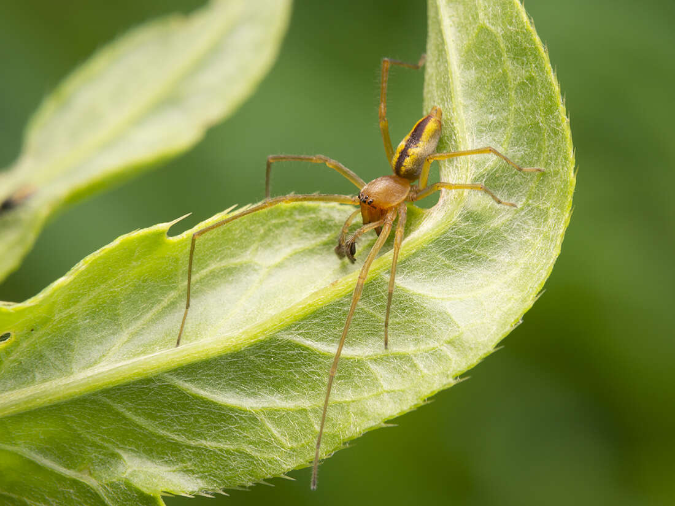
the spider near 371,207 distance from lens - 5.2 centimetres.
